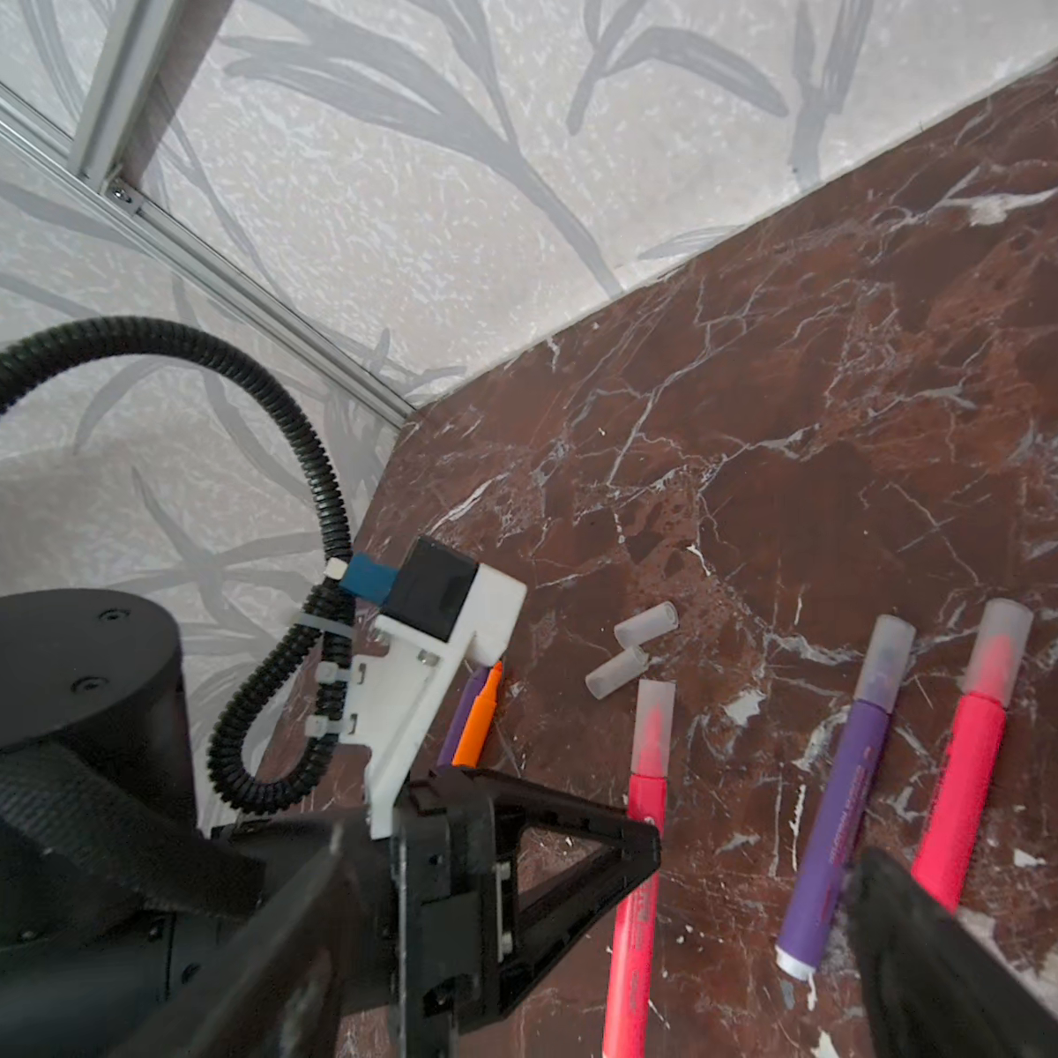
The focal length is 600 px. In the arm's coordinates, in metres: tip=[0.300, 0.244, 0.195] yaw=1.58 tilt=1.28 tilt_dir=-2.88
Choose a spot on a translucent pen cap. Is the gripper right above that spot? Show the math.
Translucent pen cap: pixel (893, 633)
Going straight down, the gripper lands at: (943, 983)
Offset right in the image ≈ 0.026 m (as if seen from straight overhead; perspective puts the point's pixel left of the landing spot)
Offset up in the image ≈ 0.112 m
Image right, in the arm's axes = (cos(yaw), sin(yaw)) = (cos(1.58), sin(1.58)) = (-0.009, 1.000)
Image up, in the arm's axes = (-sin(yaw), cos(yaw)) = (-1.000, -0.009)
Move = offset right × image right + offset up × image up = 0.026 × (-0.009, 1.000) + 0.112 × (-1.000, -0.009) = (-0.112, 0.025) m
New position = tip + move = (0.300, 0.244) + (-0.112, 0.025) = (0.188, 0.269) m
Length of the move = √((-0.112)² + 0.025²) = 0.115 m
Lined up (within 0.02 m)? 0.115 ≥ 0.02, so no
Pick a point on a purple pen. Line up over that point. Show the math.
Purple pen: pixel (835, 828)
Going straight down, the gripper lands at: (943, 983)
Offset right in the image ≈ -0.019 m
Offset up in the image ≈ 0.047 m
Image right, in the arm's axes = (cos(yaw), sin(yaw)) = (cos(1.58), sin(1.58)) = (-0.009, 1.000)
Image up, in the arm's axes = (-sin(yaw), cos(yaw)) = (-1.000, -0.009)
Move = offset right × image right + offset up × image up = -0.019 × (-0.009, 1.000) + 0.047 × (-1.000, -0.009) = (-0.047, -0.019) m
New position = tip + move = (0.300, 0.244) + (-0.047, -0.019) = (0.253, 0.225) m
Length of the move = √((-0.047)² + (-0.019)²) = 0.051 m
Already lined up (within 0.02 m)? 0.051 ≥ 0.02, so no
